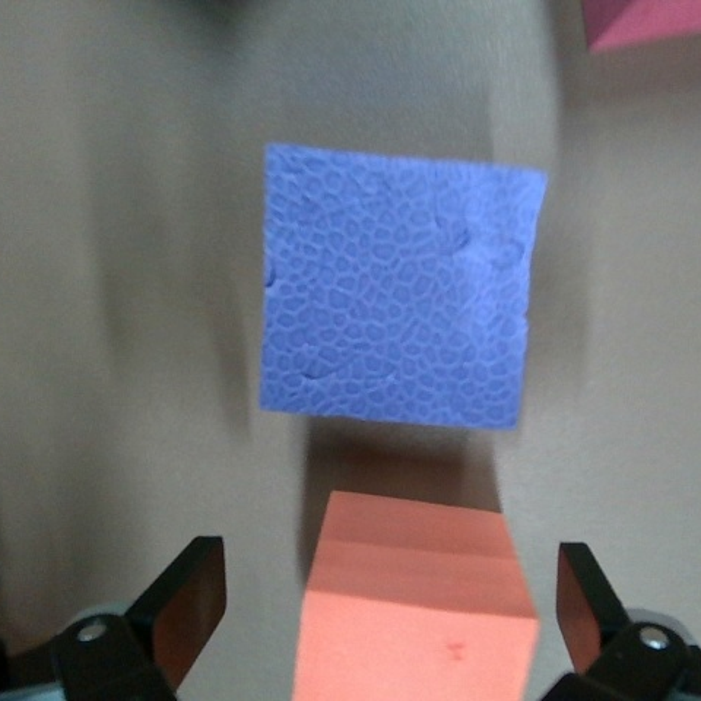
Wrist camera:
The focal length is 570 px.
Tell me the width of the purple block in the real world. [centimeters] Tell me briefly. 5.9 cm, roughly.
